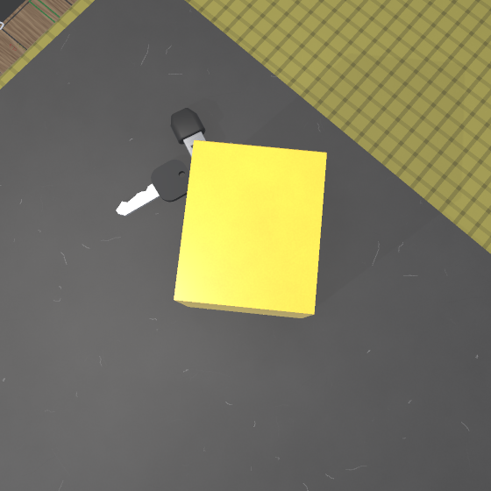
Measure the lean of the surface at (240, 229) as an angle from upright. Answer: 90 degrees
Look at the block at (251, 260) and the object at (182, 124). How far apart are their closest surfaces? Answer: 1.2 cm
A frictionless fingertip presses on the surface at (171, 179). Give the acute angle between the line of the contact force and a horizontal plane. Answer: 90 degrees
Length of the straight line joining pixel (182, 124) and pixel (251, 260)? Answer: 10.8 cm
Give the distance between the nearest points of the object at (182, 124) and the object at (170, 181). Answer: 0.6 cm
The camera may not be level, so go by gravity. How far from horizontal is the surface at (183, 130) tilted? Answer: 1 degree
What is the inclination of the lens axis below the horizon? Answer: 80 degrees
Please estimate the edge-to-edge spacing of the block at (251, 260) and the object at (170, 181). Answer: 0.5 cm
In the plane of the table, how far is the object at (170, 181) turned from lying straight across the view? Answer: 31 degrees
